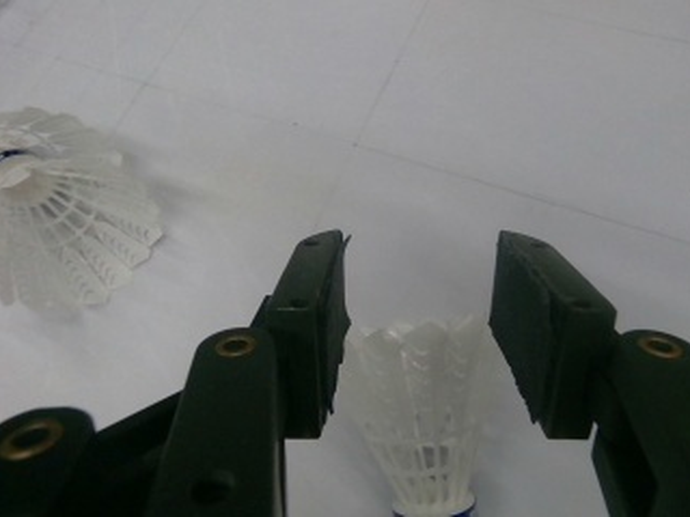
Operator: Taking the spot at <318, 388> as the reference, how far behind it is the spot at <322, 179> in depth? Measure in cm. Format: JSON
Robot: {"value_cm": 13.4}
Operator: Is the spot at <162, 222> nearer the camera than the spot at <266, 356> is? Format: JSON
Robot: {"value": false}
Operator: Depth check: is the spot at <456, 128> in front of the spot at <632, 257> from the camera's point of view? Format: JSON
Robot: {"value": false}
Operator: Need depth of the spot at <576, 37> from the camera. Measure in cm. Format: JSON
Robot: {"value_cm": 21.6}
